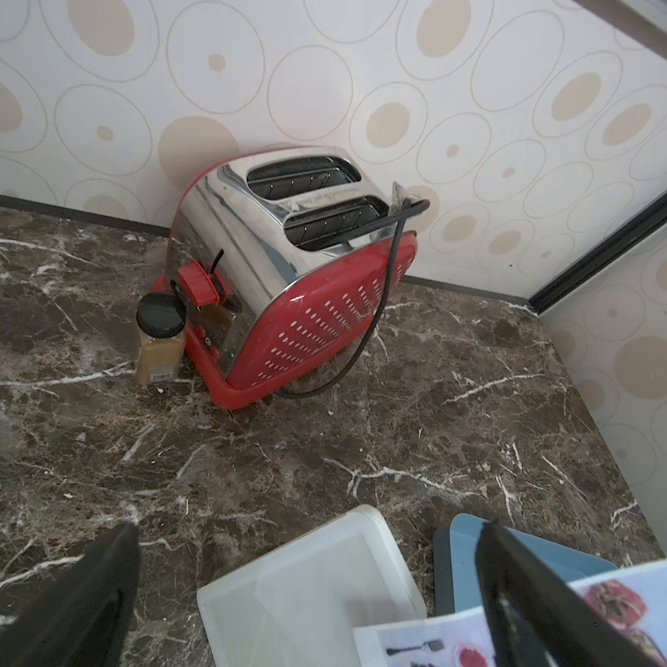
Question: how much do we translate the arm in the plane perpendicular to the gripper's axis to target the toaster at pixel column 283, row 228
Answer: 20 millimeters to the left, then 17 millimeters up

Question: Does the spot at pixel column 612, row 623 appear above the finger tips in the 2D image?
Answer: no

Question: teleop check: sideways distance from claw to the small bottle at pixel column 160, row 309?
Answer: 133 millimeters to the left

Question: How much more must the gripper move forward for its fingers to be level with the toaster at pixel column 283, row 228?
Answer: 270 millimeters

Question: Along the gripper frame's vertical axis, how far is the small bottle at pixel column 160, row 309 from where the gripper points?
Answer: 48 millimeters down

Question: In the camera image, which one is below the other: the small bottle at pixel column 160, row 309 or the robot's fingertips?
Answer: the robot's fingertips

